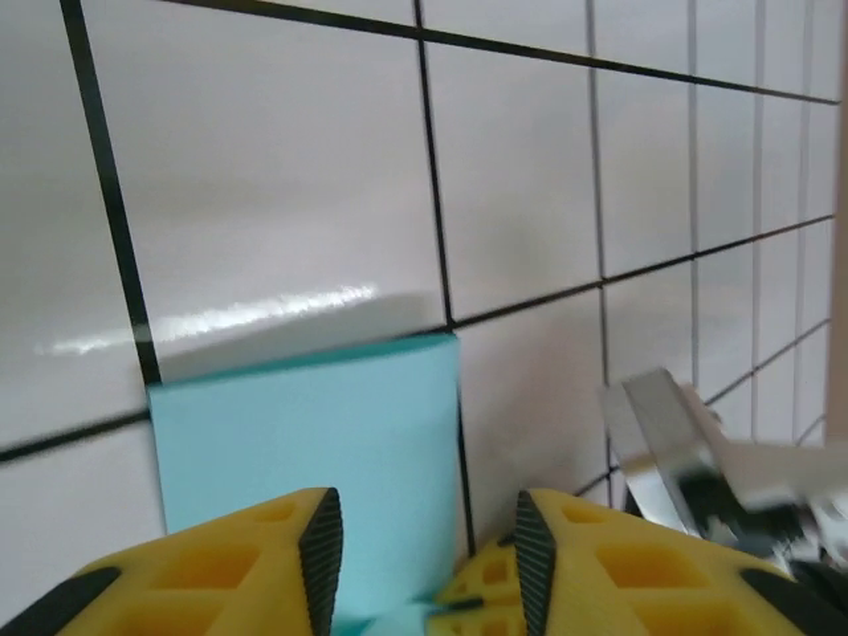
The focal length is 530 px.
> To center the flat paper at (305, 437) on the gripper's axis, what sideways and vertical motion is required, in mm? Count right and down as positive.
[-36, 28]
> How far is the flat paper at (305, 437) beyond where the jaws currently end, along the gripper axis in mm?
55
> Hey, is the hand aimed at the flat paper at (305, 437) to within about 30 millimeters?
Nope
